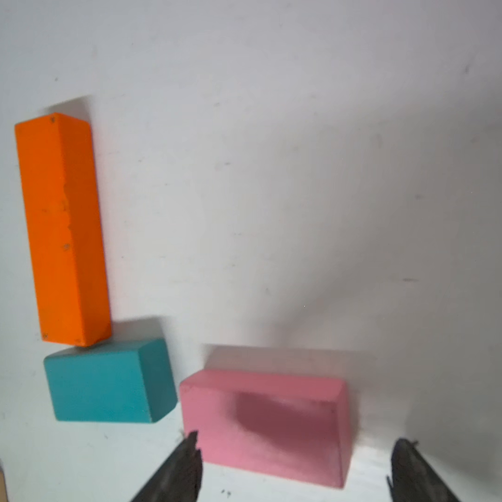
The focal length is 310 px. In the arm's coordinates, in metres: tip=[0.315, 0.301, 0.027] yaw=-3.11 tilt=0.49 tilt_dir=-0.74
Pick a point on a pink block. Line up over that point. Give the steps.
Pink block: at (272, 423)
Where the gripper would land: (308, 448)
Offset right in the picture ≈ -0.012 m
Offset up in the picture ≈ 0.005 m
Picture right, in the arm's axes = (cos(yaw), sin(yaw)) = (cos(-3.11), sin(-3.11)) = (-1.000, -0.032)
Picture up, in the arm's axes = (-sin(yaw), cos(yaw)) = (0.032, -1.000)
Move = offset right × picture right + offset up × picture up = -0.012 × (-1.000, -0.032) + 0.005 × (0.032, -1.000) = (0.012, -0.005) m
Goal = tip + move = (0.315, 0.301) + (0.012, -0.005) = (0.327, 0.296) m
Length of the move = √(0.012² + (-0.005)²) = 0.013 m
Lined up already (within 0.02 m)? 0.013 < 0.02, so yes
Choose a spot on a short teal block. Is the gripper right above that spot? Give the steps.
Short teal block: at (111, 381)
Where the gripper would land: (308, 448)
Offset right in the picture ≈ -0.082 m
Offset up in the picture ≈ 0.009 m
Picture right, in the arm's axes = (cos(yaw), sin(yaw)) = (cos(-3.11), sin(-3.11)) = (-1.000, -0.032)
Picture up, in the arm's axes = (-sin(yaw), cos(yaw)) = (0.032, -1.000)
Move = offset right × picture right + offset up × picture up = -0.082 × (-1.000, -0.032) + 0.009 × (0.032, -1.000) = (0.082, -0.006) m
Goal = tip + move = (0.315, 0.301) + (0.082, -0.006) = (0.397, 0.295) m
Length of the move = √(0.082² + (-0.006)²) = 0.082 m
Lined up (within 0.02 m)? 0.082 ≥ 0.02, so no
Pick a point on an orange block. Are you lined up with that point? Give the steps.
Orange block: at (55, 148)
Where the gripper would land: (308, 448)
Offset right in the picture ≈ -0.100 m
Offset up in the picture ≈ 0.092 m
Picture right, in the arm's axes = (cos(yaw), sin(yaw)) = (cos(-3.11), sin(-3.11)) = (-1.000, -0.032)
Picture up, in the arm's axes = (-sin(yaw), cos(yaw)) = (0.032, -1.000)
Move = offset right × picture right + offset up × picture up = -0.100 × (-1.000, -0.032) + 0.092 × (0.032, -1.000) = (0.103, -0.089) m
Goal = tip + move = (0.315, 0.301) + (0.103, -0.089) = (0.418, 0.212) m
Length of the move = √(0.103² + (-0.089)²) = 0.136 m
Lined up (within 0.02 m)? 0.136 ≥ 0.02, so no
